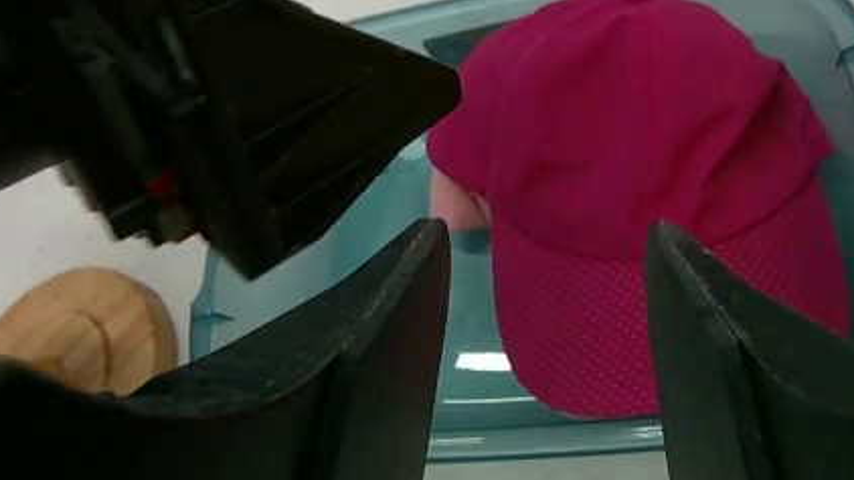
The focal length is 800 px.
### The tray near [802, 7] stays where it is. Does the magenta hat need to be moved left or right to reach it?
right

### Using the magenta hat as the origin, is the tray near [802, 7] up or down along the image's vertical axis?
up

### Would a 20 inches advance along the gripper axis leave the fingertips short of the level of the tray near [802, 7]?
no

